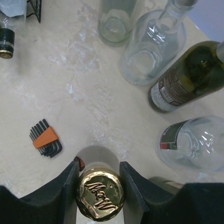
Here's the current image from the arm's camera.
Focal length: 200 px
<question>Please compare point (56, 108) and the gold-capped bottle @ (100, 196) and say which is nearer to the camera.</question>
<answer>the gold-capped bottle @ (100, 196)</answer>
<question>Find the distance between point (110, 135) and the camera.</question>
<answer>44.1 centimeters</answer>
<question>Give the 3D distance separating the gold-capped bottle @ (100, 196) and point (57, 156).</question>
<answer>33.1 centimeters</answer>
